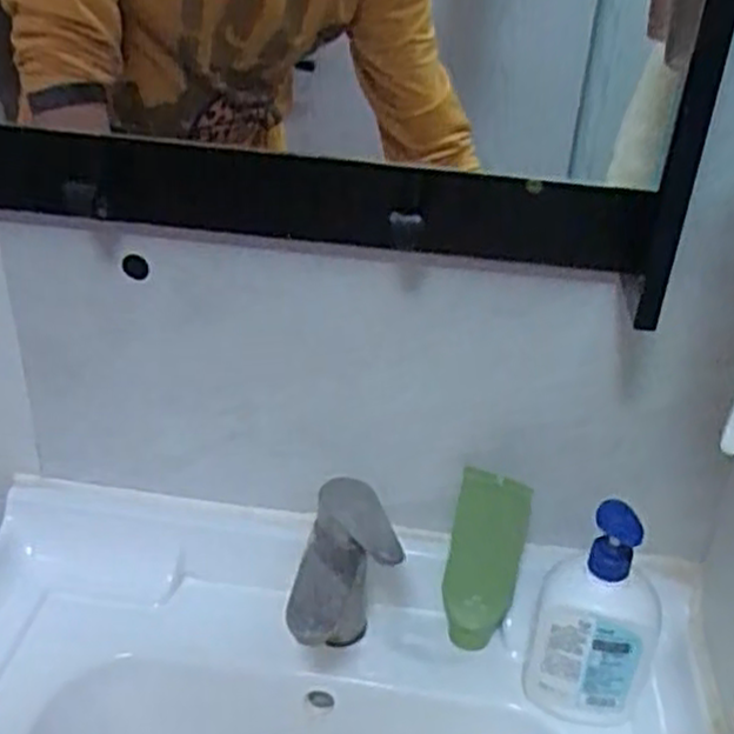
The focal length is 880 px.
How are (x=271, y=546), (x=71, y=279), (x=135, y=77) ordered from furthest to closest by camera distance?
(x=135, y=77)
(x=271, y=546)
(x=71, y=279)

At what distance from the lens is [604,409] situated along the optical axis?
2.256 ft

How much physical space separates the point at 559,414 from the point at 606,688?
213 mm

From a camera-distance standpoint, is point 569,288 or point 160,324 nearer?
point 569,288

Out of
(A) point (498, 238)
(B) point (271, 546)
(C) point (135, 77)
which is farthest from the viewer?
(C) point (135, 77)

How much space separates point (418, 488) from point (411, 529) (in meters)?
0.04

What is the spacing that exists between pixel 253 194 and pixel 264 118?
0.64 metres

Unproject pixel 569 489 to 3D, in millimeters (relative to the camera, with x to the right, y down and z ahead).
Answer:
(169, 103, 728)

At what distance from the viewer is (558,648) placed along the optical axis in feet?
2.13

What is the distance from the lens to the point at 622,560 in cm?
61.6

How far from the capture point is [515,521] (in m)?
0.70

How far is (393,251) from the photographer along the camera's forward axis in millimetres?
628

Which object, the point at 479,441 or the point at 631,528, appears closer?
the point at 631,528

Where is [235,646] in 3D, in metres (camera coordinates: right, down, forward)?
(-0.111, 0.236, 0.737)

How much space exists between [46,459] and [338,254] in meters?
0.35

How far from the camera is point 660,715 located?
0.67m

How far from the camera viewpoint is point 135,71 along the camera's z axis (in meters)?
1.05

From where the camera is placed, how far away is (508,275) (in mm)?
628

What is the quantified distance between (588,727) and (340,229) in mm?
428

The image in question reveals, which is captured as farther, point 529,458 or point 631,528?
point 529,458

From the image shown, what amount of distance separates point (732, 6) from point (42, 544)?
654 mm

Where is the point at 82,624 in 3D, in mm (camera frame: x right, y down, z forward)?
(-239, 217, 742)

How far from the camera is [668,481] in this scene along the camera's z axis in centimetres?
70.8
